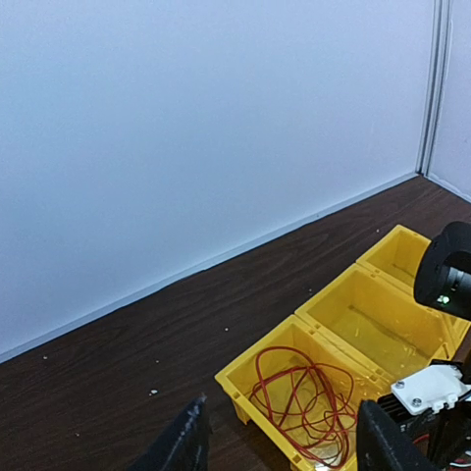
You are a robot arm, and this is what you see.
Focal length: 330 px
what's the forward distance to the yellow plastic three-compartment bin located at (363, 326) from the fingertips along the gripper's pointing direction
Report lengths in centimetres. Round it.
30

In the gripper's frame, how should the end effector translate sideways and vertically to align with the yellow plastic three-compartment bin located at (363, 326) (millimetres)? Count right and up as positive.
[116, -205]

